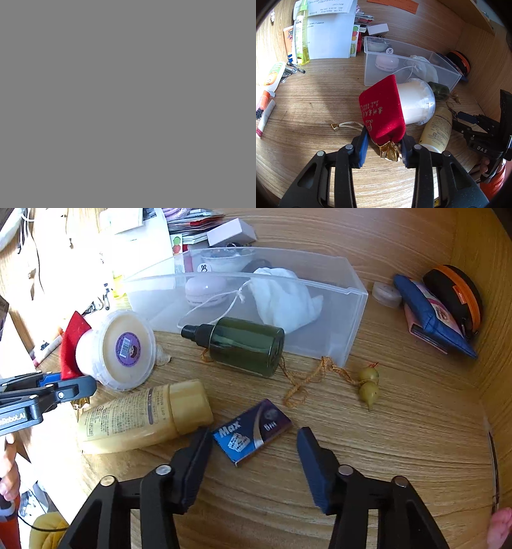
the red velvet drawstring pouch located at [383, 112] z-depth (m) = 0.088
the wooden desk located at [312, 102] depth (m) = 0.135
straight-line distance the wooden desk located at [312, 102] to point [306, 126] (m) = 0.047
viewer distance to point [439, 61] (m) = 0.272
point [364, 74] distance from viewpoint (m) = 0.214
